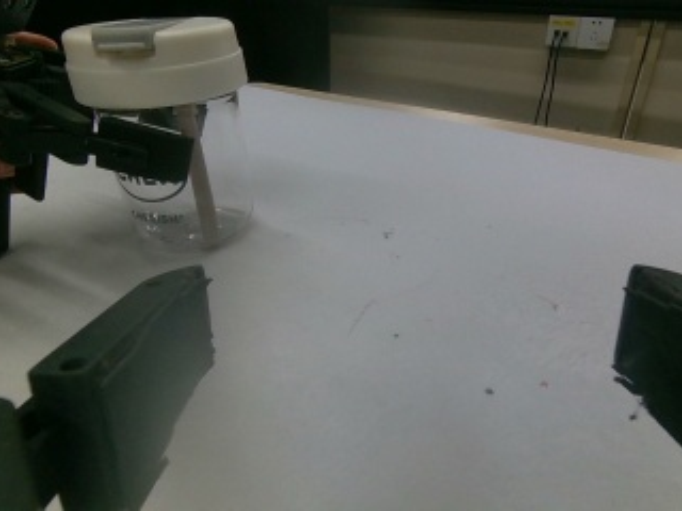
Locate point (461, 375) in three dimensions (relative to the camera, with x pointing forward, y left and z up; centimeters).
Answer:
(17.9, -4.8, -4.7)

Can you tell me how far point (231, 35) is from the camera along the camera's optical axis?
0.228 m

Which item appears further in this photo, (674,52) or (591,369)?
(674,52)

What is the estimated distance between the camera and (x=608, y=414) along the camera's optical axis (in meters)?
0.159

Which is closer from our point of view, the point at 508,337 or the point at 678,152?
the point at 508,337

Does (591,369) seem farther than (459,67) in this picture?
No

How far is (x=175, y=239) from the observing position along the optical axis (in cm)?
26.5

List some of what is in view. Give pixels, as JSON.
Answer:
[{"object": "clear jar", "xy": [188, 186]}, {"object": "label", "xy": [152, 184]}]

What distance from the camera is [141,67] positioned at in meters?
0.208

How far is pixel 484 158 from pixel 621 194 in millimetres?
106

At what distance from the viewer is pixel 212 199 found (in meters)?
0.256

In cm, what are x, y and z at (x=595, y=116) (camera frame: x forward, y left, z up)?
(134.8, -77.2, 42.4)

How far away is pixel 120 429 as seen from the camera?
0.065 metres

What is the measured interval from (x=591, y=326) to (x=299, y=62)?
1361 mm

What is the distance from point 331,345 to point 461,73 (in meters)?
1.482

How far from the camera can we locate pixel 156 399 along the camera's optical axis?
0.247ft

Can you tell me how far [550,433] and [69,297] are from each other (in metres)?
0.228

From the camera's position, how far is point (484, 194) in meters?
0.313
